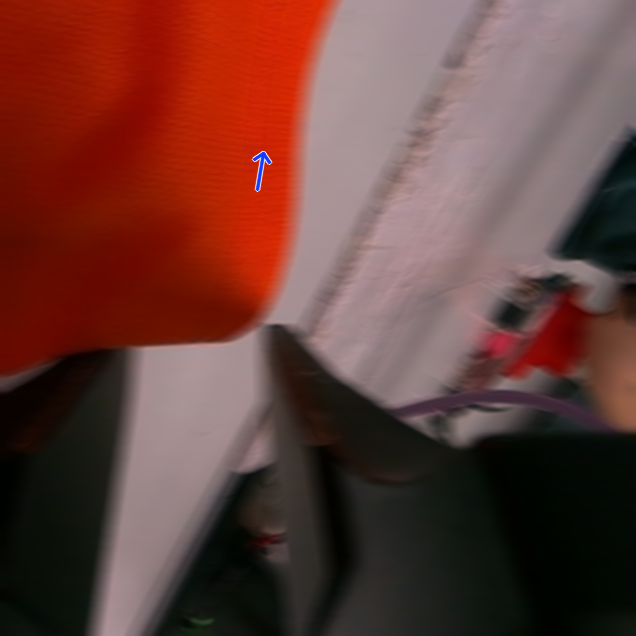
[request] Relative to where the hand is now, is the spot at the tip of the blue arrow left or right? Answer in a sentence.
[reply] Relative to the gripper, the spot at the tip of the blue arrow is on the right.
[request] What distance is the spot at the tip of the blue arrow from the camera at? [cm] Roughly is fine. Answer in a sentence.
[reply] From where the picture was taken, the spot at the tip of the blue arrow is about 12 centimetres away.
